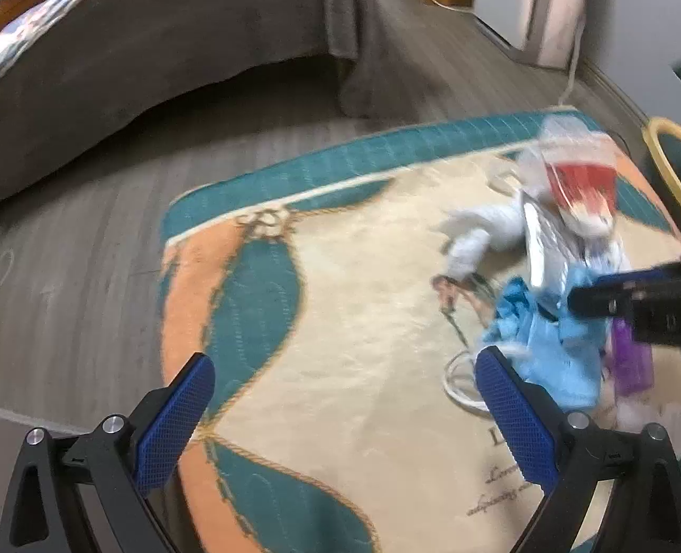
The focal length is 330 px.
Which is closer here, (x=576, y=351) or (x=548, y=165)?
(x=576, y=351)

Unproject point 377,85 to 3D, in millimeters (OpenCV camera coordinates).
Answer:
(93, -490, 731)

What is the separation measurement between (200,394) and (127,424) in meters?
0.03

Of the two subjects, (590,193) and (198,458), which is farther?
(590,193)

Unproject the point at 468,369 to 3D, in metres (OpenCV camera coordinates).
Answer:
(0.084, 0.062, 0.197)

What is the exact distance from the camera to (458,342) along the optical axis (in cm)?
20.7

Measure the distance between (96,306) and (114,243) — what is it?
0.483ft

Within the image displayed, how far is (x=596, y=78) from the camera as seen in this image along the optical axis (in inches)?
26.36

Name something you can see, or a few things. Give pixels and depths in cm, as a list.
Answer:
- grey cover [146,46]: 48.2 cm
- masks [553,353]: 16.0 cm

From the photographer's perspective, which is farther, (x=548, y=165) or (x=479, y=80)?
(x=479, y=80)

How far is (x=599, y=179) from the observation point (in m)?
0.20

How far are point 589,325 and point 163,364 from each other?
0.29 metres

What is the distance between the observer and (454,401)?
18.8 centimetres

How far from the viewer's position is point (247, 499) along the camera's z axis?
0.17 meters

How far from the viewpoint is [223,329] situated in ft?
0.73

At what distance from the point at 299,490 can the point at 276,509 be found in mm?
22

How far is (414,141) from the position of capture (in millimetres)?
274

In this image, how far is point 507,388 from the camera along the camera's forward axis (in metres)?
0.08
